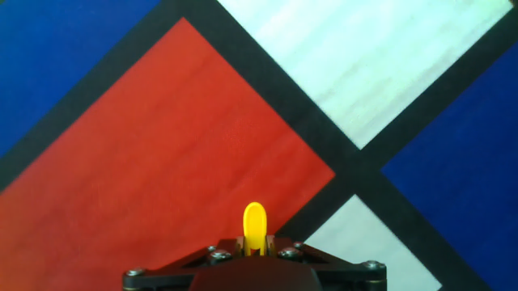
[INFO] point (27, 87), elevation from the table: 0.0 cm.
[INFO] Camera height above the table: 27.8 cm.
